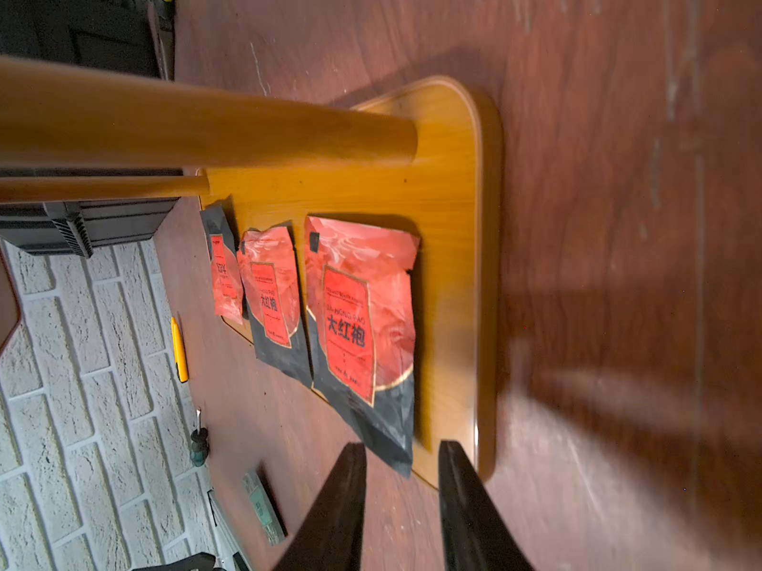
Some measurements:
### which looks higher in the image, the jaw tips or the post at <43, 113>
the post at <43, 113>

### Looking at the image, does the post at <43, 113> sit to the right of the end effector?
nope

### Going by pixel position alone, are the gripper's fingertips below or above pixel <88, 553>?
above

